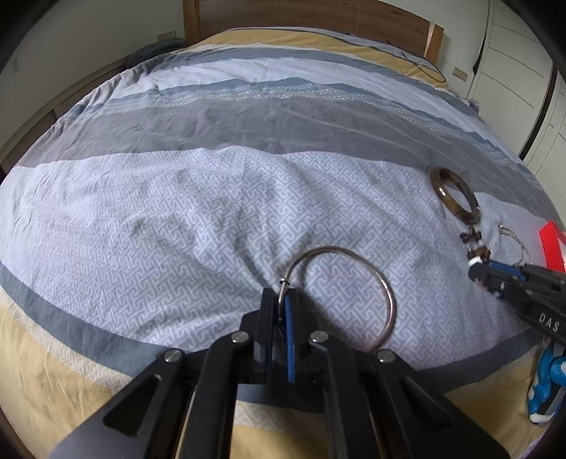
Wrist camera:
### Give me the depth of pixel (249, 82). Report lengths in inches.
~12.8 inches

### What is the distance between pixel (321, 80) and pixel (387, 385), measured point to point, in inches?
~18.2 inches

### Pixel (402, 212) or pixel (295, 111): which one is farther away from the camera?
pixel (295, 111)

